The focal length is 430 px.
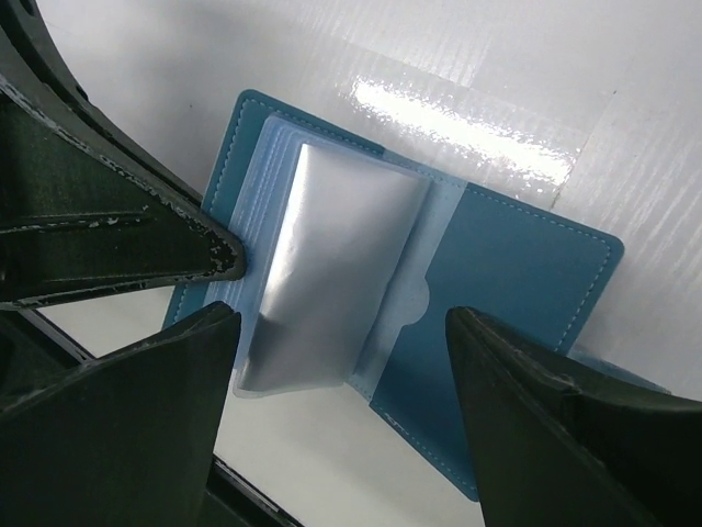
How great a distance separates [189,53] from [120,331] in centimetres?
16.0

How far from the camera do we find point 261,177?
147 millimetres

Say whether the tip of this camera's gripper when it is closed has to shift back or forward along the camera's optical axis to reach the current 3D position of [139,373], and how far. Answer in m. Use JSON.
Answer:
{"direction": "back", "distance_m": 0.065}

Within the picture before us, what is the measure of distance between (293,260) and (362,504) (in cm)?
13.0

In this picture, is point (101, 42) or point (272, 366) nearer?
point (272, 366)

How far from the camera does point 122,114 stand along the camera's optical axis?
0.238 metres

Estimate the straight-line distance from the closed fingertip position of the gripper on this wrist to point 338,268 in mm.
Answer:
16

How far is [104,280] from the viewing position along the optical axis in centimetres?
14.1

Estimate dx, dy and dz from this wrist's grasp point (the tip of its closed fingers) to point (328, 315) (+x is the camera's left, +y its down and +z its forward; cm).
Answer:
(0.5, 0.2, 0.8)

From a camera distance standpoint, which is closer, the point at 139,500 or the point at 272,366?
the point at 139,500

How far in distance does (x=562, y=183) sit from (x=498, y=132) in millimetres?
31

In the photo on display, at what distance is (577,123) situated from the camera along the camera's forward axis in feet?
0.514

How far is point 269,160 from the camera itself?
0.146 metres

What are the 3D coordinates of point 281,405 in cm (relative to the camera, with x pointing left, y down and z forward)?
(3.3, 7.2, 21.3)

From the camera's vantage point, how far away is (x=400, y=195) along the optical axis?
150 mm

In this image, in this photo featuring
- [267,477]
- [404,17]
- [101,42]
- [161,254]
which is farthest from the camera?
[101,42]

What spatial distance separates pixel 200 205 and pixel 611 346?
0.523 ft

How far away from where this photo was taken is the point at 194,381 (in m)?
0.110

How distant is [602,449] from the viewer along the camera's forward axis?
0.198 feet

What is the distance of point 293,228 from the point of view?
0.462 feet

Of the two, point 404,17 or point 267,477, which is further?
point 267,477

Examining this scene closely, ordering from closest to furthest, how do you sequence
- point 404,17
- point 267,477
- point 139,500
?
1. point 139,500
2. point 404,17
3. point 267,477

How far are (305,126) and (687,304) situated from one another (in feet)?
0.480

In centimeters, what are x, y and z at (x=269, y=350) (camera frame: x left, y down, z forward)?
(2.8, 3.2, 15.2)

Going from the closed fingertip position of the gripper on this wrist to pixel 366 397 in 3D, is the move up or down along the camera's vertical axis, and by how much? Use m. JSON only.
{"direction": "down", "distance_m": 0.037}

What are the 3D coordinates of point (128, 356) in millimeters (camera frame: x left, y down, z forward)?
(47, 21, 92)

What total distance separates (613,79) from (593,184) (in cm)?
3.7
